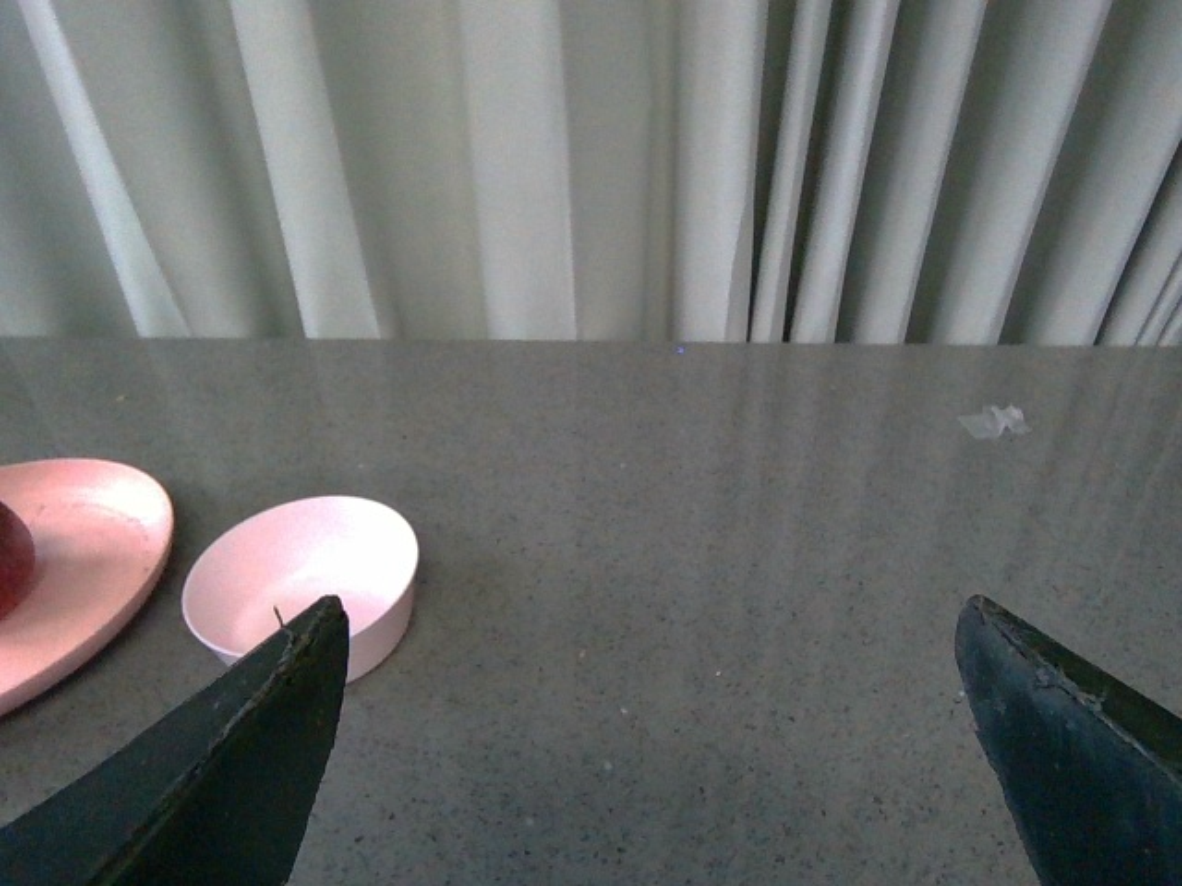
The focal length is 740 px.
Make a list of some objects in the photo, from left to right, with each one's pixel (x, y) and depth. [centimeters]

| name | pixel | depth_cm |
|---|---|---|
| dark red fruit | [17, 547] | 42.3 |
| pink plate | [102, 530] | 47.9 |
| pink bowl | [270, 567] | 42.3 |
| white curtain | [730, 170] | 61.2 |

